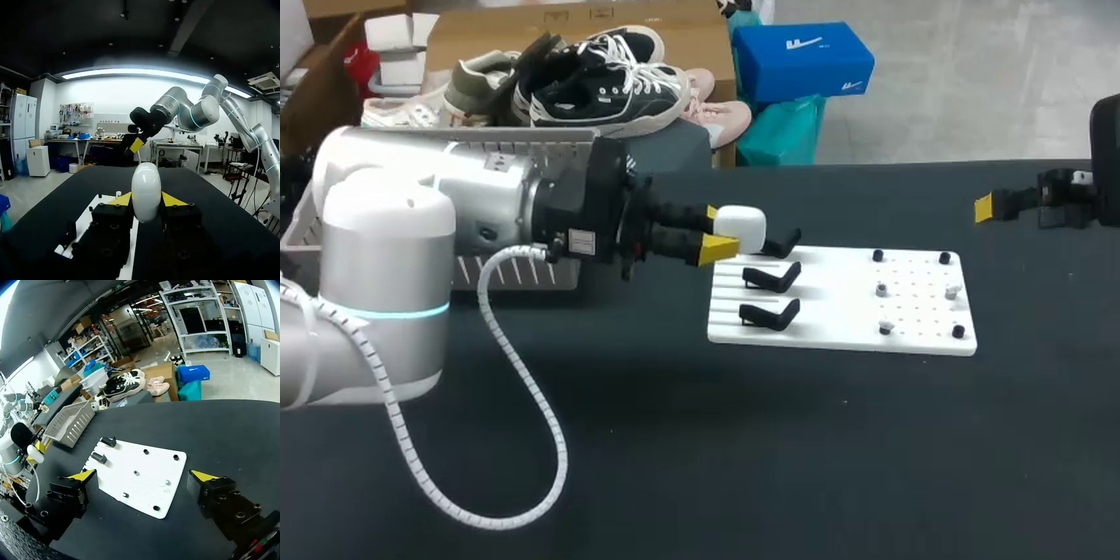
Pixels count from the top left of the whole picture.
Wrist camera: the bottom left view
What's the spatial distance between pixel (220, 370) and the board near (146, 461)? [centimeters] 222.6
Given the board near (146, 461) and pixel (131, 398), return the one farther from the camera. pixel (131, 398)
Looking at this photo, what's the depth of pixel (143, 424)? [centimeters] 40.2
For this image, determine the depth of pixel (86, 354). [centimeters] 342.0
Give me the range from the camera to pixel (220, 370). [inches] 67.4
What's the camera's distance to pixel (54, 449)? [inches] 22.0
